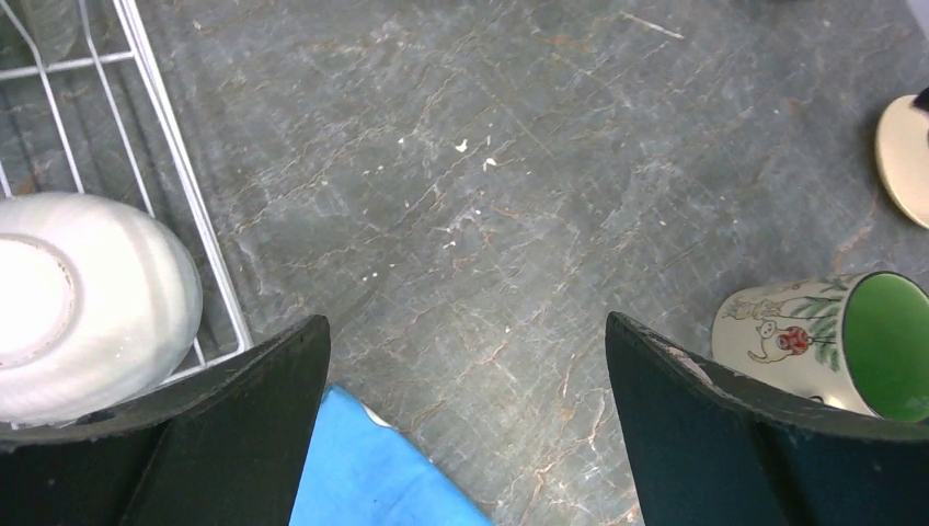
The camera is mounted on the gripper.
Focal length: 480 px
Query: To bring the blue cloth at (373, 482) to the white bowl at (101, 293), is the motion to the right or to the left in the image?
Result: Left.
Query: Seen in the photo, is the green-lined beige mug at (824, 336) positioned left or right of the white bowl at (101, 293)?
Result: Right.
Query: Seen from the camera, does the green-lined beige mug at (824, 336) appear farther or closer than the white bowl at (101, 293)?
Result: Farther.
